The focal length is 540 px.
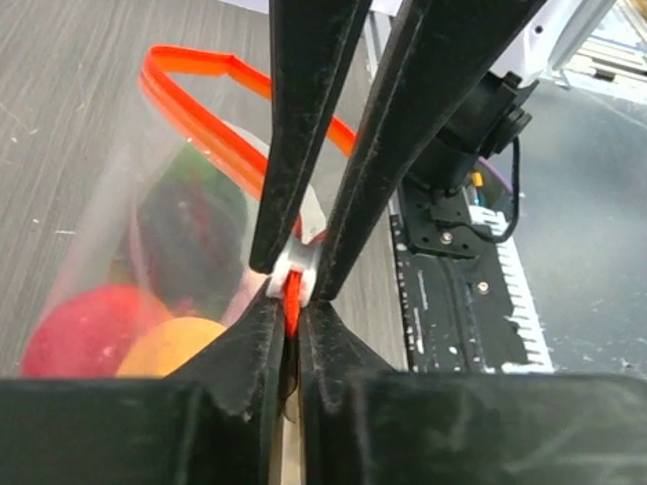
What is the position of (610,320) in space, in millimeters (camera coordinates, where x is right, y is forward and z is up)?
(267, 514, -72)

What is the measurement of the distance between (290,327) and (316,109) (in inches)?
1.89

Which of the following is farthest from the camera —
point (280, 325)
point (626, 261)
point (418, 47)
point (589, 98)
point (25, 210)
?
point (589, 98)

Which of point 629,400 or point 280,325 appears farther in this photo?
point 280,325

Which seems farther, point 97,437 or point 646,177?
point 646,177

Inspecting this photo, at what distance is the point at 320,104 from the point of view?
0.311 ft

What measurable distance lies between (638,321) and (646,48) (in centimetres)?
65.8

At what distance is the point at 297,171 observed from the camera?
0.10 m

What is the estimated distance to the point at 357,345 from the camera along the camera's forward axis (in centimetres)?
9.7

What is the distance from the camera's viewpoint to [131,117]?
0.48 m

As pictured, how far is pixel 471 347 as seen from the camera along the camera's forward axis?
446 millimetres

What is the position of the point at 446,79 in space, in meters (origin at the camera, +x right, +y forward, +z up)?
(0.020, 0.089, 0.027)

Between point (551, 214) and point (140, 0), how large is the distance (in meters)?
0.51

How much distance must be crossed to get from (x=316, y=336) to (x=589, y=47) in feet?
3.15

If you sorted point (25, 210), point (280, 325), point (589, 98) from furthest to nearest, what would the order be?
point (589, 98) → point (25, 210) → point (280, 325)

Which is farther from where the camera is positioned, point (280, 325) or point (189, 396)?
point (280, 325)

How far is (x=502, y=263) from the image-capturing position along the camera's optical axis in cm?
51.6

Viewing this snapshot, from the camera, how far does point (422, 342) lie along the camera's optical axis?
43.6 centimetres

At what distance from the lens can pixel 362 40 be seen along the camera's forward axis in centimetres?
68.9

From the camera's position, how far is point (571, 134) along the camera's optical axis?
0.70 metres

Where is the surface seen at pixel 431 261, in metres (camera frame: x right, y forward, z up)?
(0.096, 0.492, -0.016)

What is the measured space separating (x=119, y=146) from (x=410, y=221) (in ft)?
0.88

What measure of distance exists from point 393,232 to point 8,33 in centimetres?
41.6
